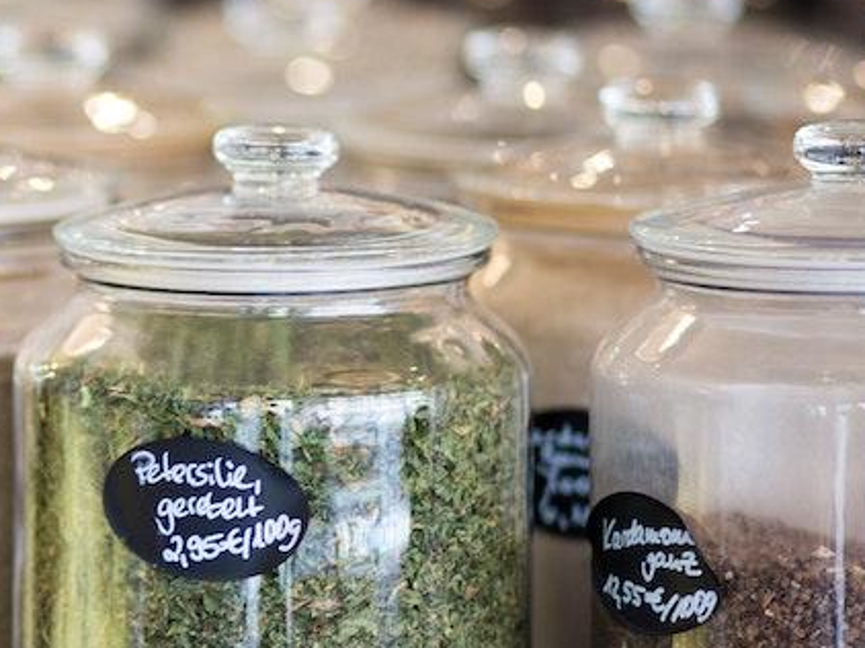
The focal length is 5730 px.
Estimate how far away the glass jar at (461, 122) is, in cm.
185.5
